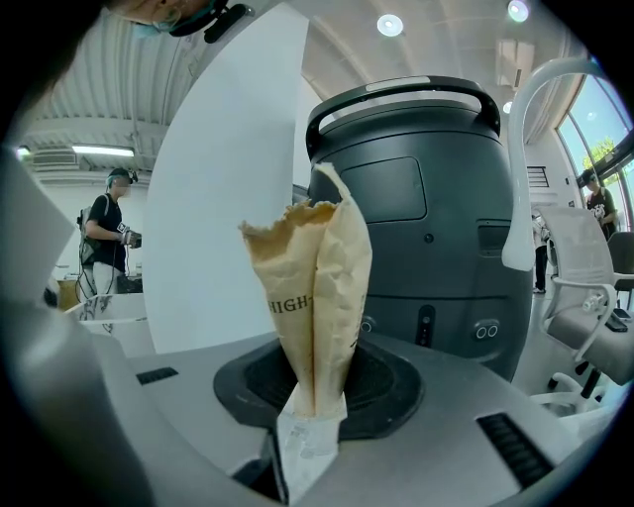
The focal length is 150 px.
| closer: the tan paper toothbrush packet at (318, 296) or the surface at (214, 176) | The tan paper toothbrush packet at (318, 296) |
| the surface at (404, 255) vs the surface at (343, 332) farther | The surface at (404, 255) |
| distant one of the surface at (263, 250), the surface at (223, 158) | The surface at (223, 158) |
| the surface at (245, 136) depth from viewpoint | 21.3 centimetres |
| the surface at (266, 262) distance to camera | 6.6 centimetres |
